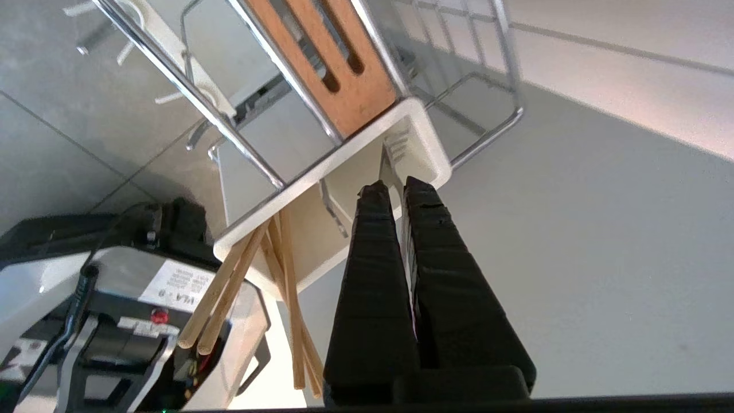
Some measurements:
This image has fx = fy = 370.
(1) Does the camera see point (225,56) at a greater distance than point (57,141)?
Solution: no
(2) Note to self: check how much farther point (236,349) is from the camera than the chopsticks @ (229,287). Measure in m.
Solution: 0.541 m
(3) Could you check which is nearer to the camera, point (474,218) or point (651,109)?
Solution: point (474,218)
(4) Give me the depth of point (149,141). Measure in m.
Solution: 0.726 m
